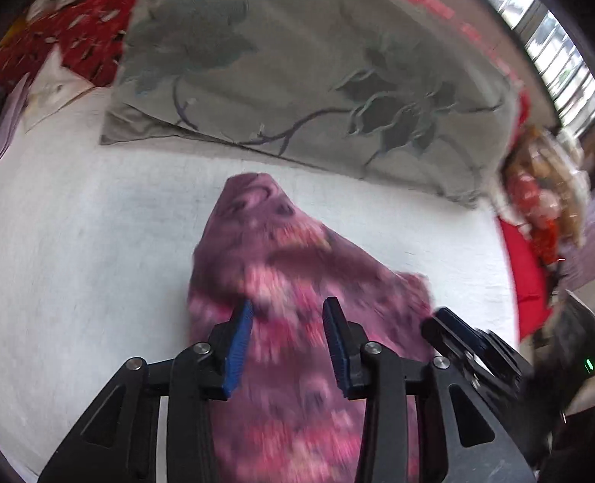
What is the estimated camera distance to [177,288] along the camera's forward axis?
0.155 meters

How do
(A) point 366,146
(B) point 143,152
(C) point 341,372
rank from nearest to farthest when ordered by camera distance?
(C) point 341,372 < (B) point 143,152 < (A) point 366,146

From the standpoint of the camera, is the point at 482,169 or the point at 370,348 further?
the point at 482,169

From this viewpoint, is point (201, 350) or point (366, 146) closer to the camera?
point (201, 350)

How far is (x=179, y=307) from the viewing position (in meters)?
0.148

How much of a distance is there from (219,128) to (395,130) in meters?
0.211

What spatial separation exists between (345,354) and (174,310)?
127 mm

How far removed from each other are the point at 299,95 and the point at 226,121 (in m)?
0.083

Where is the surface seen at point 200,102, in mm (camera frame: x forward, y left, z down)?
(199, 101, -146)

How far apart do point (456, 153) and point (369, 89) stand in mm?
176

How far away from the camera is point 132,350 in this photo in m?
0.120

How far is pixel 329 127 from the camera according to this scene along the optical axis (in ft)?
0.799

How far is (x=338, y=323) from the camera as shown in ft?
0.311

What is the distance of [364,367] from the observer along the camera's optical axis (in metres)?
0.070

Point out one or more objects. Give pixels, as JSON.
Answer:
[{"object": "white quilted bed", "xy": [90, 242]}, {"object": "bagged doll", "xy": [538, 200]}]

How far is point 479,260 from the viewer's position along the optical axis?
1.081 ft

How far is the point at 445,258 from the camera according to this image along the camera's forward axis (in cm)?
29.1

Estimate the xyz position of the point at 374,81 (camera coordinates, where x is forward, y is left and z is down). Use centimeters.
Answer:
(21.7, -9.0, -18.8)
